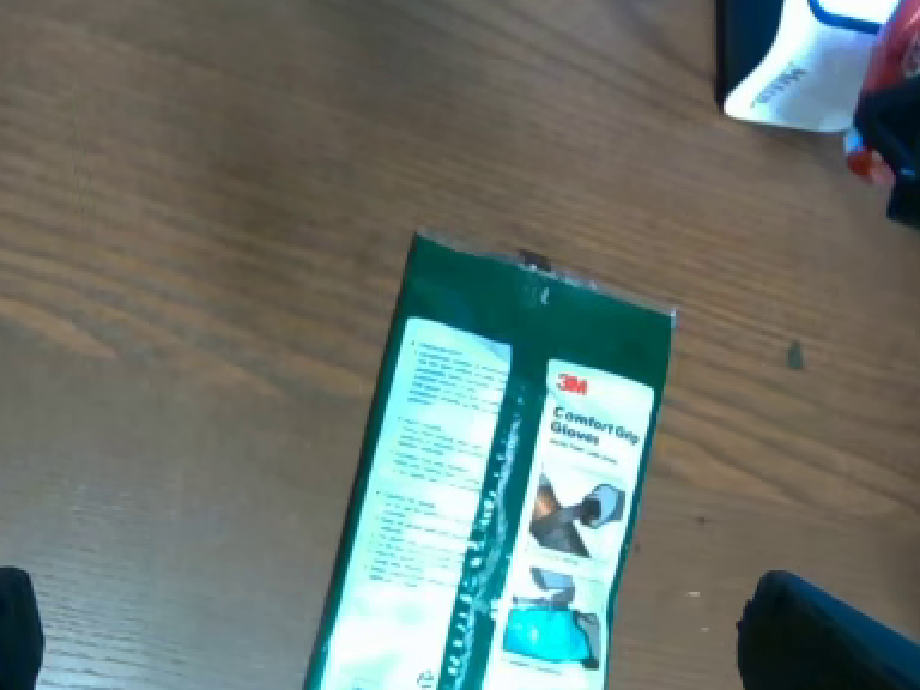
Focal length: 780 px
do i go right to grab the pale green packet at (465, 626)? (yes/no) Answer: yes
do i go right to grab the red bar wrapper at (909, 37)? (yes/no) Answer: yes
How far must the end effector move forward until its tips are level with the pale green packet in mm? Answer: 182 mm
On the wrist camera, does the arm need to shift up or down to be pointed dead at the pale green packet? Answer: down
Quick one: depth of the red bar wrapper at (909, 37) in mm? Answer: 343 mm
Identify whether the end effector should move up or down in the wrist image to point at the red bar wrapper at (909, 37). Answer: up
